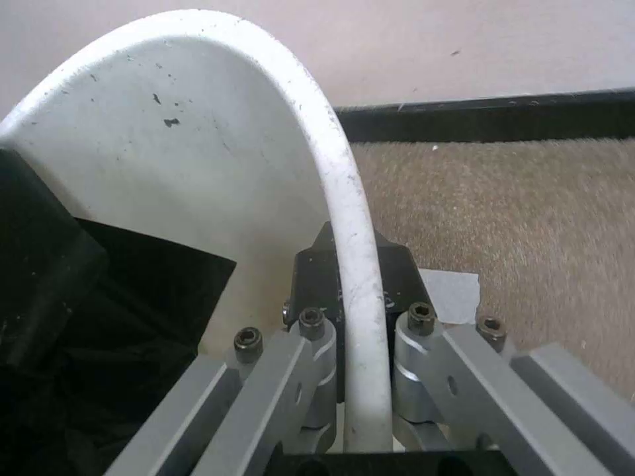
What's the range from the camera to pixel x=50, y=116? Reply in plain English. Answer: It's 7.1 inches away.
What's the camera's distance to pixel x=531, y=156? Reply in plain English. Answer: Maybe 17.2 inches.
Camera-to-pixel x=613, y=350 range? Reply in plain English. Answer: I'd estimate 13.4 inches.
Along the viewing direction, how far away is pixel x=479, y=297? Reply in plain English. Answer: Close to 15.8 inches.
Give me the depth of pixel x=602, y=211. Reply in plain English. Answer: 15.4 inches or so.
